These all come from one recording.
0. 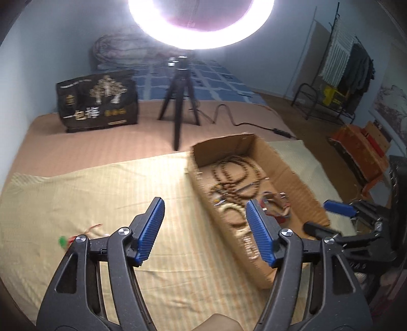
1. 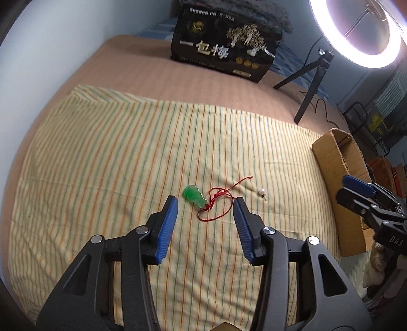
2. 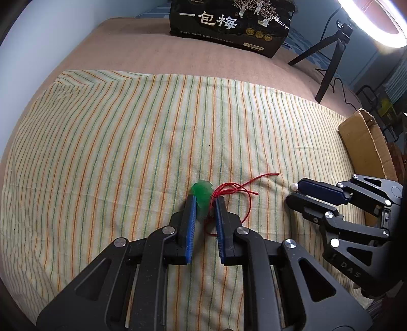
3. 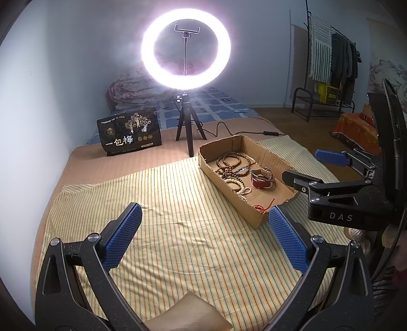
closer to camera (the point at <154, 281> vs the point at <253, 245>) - The point at <154, 281>
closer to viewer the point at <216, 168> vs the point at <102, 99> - The point at <216, 168>
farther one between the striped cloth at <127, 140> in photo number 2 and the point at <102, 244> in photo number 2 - The striped cloth at <127, 140> in photo number 2
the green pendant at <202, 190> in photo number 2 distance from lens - 122mm
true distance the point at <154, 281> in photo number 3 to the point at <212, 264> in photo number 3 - 113mm
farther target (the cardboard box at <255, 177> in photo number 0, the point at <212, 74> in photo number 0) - The point at <212, 74> in photo number 0
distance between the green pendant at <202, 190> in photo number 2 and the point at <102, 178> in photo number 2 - 84mm
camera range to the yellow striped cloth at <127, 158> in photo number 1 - 173mm
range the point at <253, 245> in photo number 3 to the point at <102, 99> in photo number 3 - 1248mm
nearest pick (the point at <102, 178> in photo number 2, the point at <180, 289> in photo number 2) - The point at <180, 289> in photo number 2
